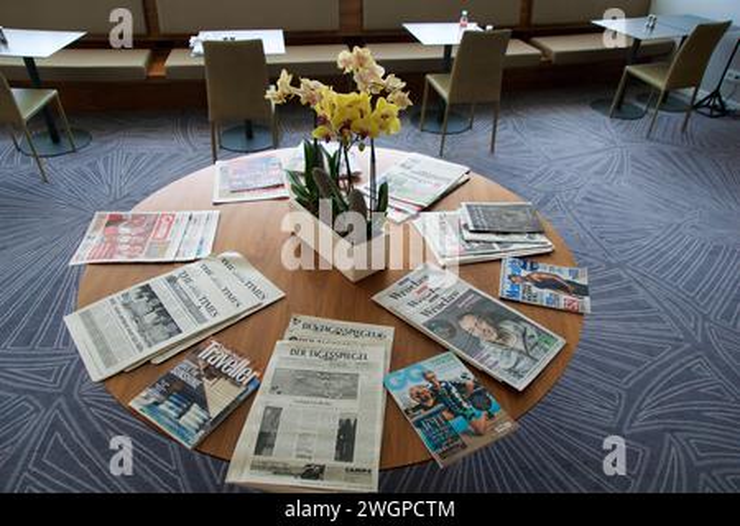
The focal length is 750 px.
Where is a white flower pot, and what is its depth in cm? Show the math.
Pixel: (341, 247)
Endpoints: (290, 206), (383, 268)
Apparent span = sqrt((383 - 290)**2 + (268 - 206)**2) = 112 px
Actual span ~ 27.2 cm
Distance from the camera = focal length * actual span / apparent span = 750 * 27.2 / 112 = 182.1 cm
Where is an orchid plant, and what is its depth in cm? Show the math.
Pixel: (346, 130)
Endpoints: (334, 212), (357, 48)
Apparent span = sqrt((357 - 334)**2 + (212 - 48)**2) = 166 px
Actual span ~ 36.9 cm
Distance from the camera = focal length * actual span / apparent span = 750 * 36.9 / 166 = 166.7 cm
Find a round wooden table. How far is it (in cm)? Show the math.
Pixel: (329, 303)
Endpoints: (87, 273), (576, 332)
Apparent span = sqrt((576 - 87)**2 + (332 - 273)**2) = 493 px
Actual span ~ 116.2 cm
Distance from the camera = focal length * actual span / apparent span = 750 * 116.2 / 493 = 176.8 cm
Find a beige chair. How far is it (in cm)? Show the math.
Pixel: (472, 78)
Endpoints: (439, 155), (497, 32)
Apparent span = sqrt((497 - 439)**2 + (155 - 32)**2) = 136 px
Actual span ~ 63.2 cm
Distance from the camera = focal length * actual span / apparent span = 750 * 63.2 / 136 = 348.5 cm
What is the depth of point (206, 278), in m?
1.799
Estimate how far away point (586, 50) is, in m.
4.254
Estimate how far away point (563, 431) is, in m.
2.192
